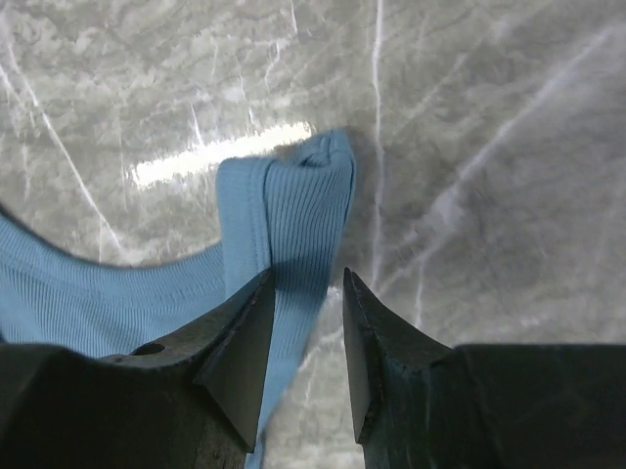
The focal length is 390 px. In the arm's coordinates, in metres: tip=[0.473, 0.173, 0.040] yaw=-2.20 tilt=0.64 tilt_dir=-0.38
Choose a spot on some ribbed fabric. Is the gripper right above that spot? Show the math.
Ribbed fabric: pixel (284, 210)
Spot straight below the gripper: (313, 270)
Error right in the image ~ -0.010 m
Error up in the image ~ 0.026 m
Image right, in the arm's axes = (cos(yaw), sin(yaw)) = (cos(-2.20), sin(-2.20)) = (-0.589, -0.808)
Image up, in the arm's axes = (-sin(yaw), cos(yaw)) = (0.808, -0.589)
Move = error right * image right + error up * image up = -0.010 * (-0.589, -0.808) + 0.026 * (0.808, -0.589) = (0.027, -0.007) m
Target = tip + move = (0.473, 0.173) + (0.027, -0.007) = (0.500, 0.166) m
Distance to move = sqrt(0.027**2 + (-0.007)**2) = 0.028 m
Lined up (within 0.02 m)? 0.028 >= 0.02, so no
